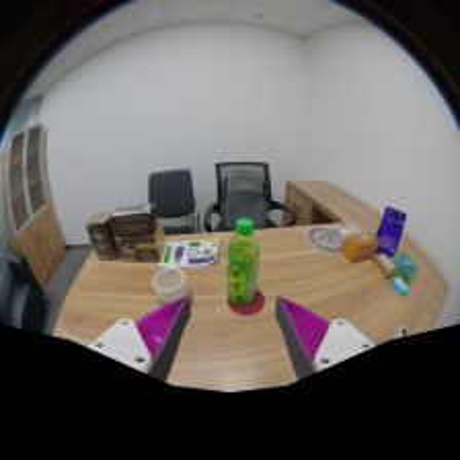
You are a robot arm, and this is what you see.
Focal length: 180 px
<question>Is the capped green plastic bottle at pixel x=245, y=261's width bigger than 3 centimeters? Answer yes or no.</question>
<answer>yes</answer>
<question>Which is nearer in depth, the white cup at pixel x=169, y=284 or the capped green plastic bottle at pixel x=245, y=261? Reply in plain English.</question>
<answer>The capped green plastic bottle.</answer>
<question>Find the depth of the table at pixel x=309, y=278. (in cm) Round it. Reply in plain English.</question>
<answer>Around 46 centimeters.</answer>
